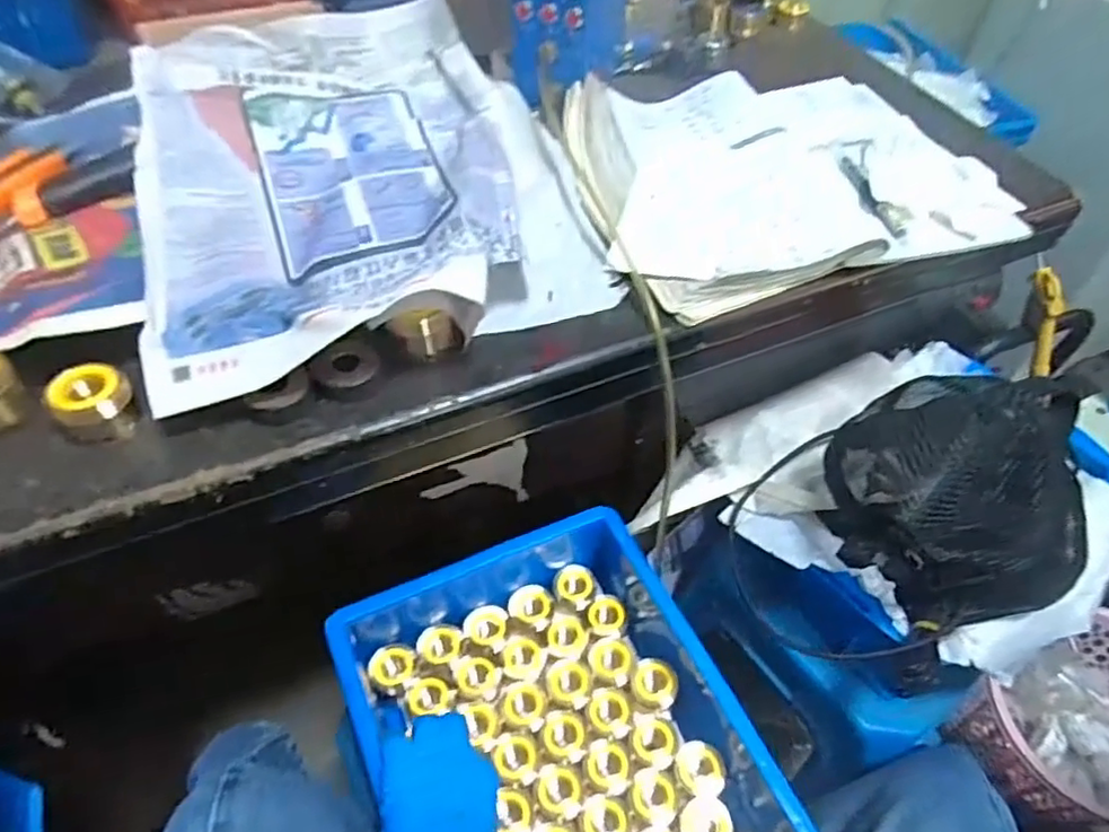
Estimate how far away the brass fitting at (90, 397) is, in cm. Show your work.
Edge pixels: (43, 401), (134, 401)
Real size ≈ 5.1 cm
Size in pixels = 134 - 43 = 91 px
Focal length ≈ 680 px
Depth = focal length × real size / size in pixels = 680 × 5.1 / 91 = 38.1 cm
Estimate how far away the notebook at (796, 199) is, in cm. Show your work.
Edge pixels: (607, 261), (986, 164)
Real size ≈ 32.5 cm
Size in pixels = √((986 - 607)² + (261 - 164)²) = 391 px
Depth = focal length × real size / size in pixels = 680 × 32.5 / 391 = 56.5 cm
